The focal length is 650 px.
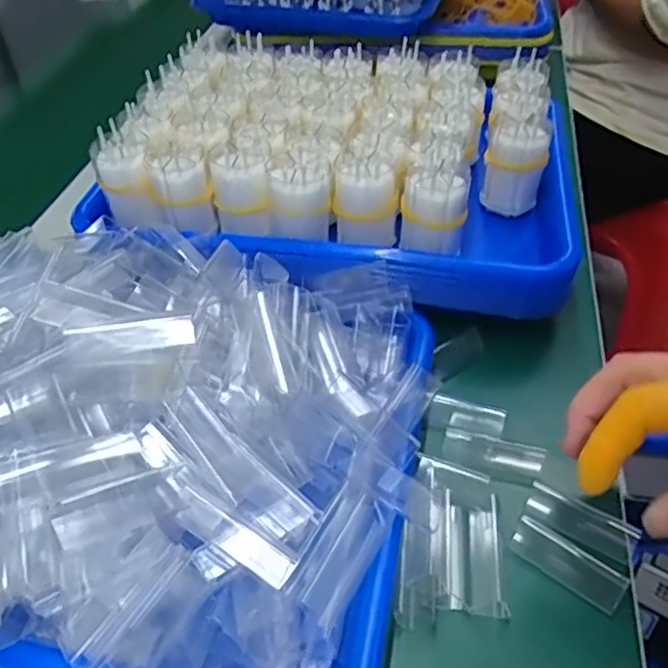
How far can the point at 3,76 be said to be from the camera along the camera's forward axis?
1.981 metres

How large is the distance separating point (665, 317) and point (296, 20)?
1053 mm

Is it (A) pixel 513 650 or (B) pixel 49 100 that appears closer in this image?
(A) pixel 513 650

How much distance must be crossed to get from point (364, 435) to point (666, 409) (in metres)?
0.134

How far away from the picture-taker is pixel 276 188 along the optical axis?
396 mm

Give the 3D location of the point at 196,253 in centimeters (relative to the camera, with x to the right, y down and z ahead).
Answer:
(-8.2, -4.8, 38.6)

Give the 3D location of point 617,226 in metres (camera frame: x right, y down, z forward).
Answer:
(0.471, -0.179, 1.073)

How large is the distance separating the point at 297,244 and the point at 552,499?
0.682 ft

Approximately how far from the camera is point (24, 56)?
78.18 inches

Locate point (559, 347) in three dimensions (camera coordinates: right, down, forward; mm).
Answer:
(144, 9, 412)

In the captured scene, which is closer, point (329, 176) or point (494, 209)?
point (329, 176)

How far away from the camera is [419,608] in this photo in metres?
0.296

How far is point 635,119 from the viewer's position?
955 mm

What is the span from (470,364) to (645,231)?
2.750 ft

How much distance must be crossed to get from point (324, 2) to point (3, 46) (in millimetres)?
1701

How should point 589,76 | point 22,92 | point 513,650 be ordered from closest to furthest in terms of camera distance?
1. point 513,650
2. point 589,76
3. point 22,92

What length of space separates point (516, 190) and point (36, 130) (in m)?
2.027

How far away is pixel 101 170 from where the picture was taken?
0.425 meters

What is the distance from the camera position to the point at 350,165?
40.8 cm

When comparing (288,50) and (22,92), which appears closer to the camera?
(288,50)

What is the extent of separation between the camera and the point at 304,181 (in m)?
0.397

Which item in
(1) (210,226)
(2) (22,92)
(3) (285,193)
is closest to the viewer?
(3) (285,193)

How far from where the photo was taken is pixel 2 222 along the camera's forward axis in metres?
2.036
